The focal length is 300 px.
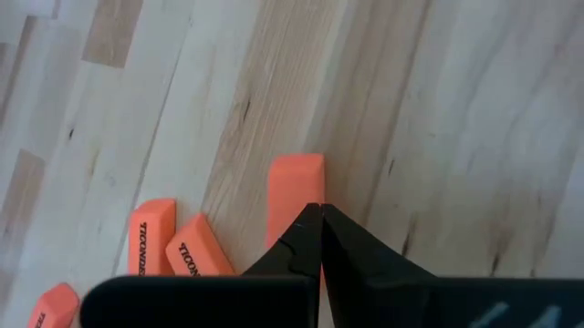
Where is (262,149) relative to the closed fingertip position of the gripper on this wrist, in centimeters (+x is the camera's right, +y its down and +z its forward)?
(-2.4, -2.5, 2.5)

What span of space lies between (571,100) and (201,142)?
0.476 feet

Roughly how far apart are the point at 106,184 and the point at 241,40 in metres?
0.117

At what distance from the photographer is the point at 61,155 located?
0.197 metres

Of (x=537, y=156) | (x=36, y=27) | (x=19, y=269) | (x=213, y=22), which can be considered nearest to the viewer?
(x=537, y=156)

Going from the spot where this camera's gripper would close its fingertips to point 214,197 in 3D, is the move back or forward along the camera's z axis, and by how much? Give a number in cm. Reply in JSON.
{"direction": "forward", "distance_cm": 3.3}

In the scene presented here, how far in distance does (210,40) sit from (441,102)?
115 millimetres

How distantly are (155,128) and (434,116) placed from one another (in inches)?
5.48

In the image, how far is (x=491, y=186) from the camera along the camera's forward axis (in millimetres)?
97

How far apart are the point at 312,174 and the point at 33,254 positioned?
0.690 feet

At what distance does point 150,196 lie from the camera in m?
0.159

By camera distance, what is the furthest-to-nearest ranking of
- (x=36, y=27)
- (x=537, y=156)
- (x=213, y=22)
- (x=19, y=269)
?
(x=36, y=27), (x=19, y=269), (x=213, y=22), (x=537, y=156)

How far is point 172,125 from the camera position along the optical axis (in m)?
0.158

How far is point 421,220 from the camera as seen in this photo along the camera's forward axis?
0.105 meters

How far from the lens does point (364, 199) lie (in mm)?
113

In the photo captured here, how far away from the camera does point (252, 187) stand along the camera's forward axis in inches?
5.28

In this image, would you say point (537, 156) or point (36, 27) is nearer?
point (537, 156)

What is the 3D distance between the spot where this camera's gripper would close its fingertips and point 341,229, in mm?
28

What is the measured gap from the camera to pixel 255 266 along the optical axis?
62 millimetres

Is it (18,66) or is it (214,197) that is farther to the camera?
(18,66)

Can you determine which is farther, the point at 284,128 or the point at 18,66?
the point at 18,66

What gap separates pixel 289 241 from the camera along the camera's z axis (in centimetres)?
7.4

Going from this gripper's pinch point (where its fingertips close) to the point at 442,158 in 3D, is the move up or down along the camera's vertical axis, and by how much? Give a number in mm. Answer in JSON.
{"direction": "up", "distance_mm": 20}

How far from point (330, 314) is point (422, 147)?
7.3 centimetres

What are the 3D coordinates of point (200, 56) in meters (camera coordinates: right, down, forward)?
(-0.048, -0.057, 0.155)

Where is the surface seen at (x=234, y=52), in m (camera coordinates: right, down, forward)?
(-0.029, -0.056, 0.146)

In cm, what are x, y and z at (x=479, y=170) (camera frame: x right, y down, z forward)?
(6.3, 0.2, 9.9)
